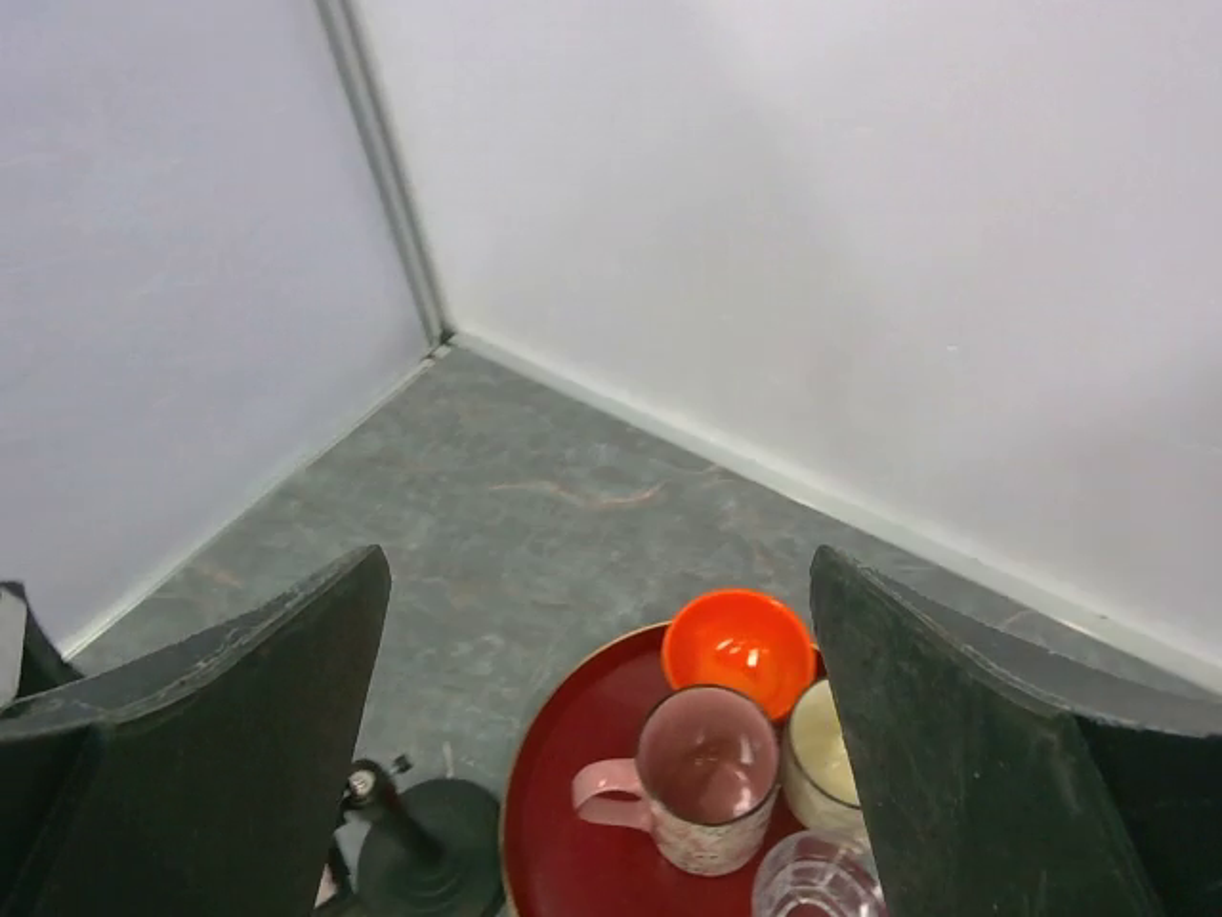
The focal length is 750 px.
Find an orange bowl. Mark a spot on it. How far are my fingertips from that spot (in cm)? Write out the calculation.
Where the fingertips would meet: pixel (598, 564), depth ≈ 14.9 cm
Orange bowl: pixel (736, 639), depth ≈ 58.8 cm
Forward = object depth − fingertip depth = 58.8 − 14.9 = 43.9 cm
Right of the fingertips ≈ 10.3 cm
Down from the fingertips ≈ 12.0 cm
Distance = √(forward² + right² + down²) = √(43.9² + 10.3² + 12.0²) = 46.7 cm
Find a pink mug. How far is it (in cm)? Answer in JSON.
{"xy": [701, 772], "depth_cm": 53.7}
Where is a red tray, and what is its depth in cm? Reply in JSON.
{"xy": [569, 868], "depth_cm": 51.6}
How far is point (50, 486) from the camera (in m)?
0.674
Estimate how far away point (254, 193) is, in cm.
72.0
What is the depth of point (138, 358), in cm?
69.4
